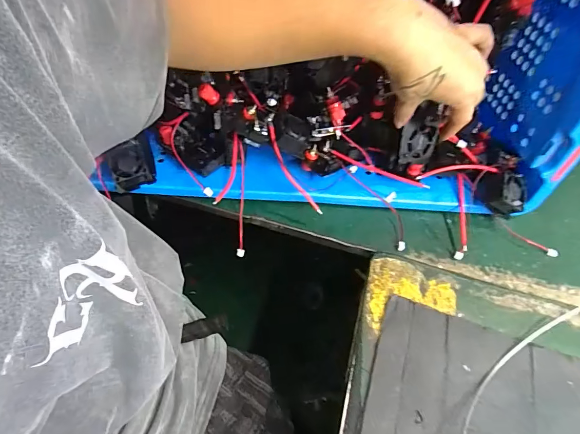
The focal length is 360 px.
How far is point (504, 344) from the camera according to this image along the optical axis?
1.220 ft

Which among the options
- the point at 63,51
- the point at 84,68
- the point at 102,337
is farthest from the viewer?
the point at 102,337

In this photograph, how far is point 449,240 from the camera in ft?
1.473

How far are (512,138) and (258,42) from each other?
0.351 m

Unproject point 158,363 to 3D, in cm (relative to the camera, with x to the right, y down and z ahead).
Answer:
(-10.7, 11.9, 28.3)

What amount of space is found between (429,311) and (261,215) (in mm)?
221

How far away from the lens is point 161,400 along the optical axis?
355 millimetres

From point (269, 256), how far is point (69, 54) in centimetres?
67.9

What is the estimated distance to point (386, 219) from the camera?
0.457 m

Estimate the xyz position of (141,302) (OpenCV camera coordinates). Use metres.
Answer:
(-0.097, 0.056, 0.229)

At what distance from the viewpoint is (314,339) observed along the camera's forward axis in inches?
33.47

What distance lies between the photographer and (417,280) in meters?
0.410

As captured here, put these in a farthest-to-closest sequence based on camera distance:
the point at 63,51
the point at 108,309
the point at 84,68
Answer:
the point at 108,309
the point at 84,68
the point at 63,51

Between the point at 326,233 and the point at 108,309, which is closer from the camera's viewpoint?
the point at 108,309

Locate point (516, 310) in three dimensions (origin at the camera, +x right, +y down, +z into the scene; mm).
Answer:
(245, 102, 398)

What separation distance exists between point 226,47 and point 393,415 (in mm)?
356

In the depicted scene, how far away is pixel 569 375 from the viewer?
353 mm

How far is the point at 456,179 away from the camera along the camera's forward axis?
476mm

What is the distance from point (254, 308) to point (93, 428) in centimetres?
59.4

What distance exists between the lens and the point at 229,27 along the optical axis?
0.294 meters

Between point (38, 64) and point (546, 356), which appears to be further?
point (546, 356)

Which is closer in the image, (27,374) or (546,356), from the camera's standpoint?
(27,374)

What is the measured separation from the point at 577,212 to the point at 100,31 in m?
0.577
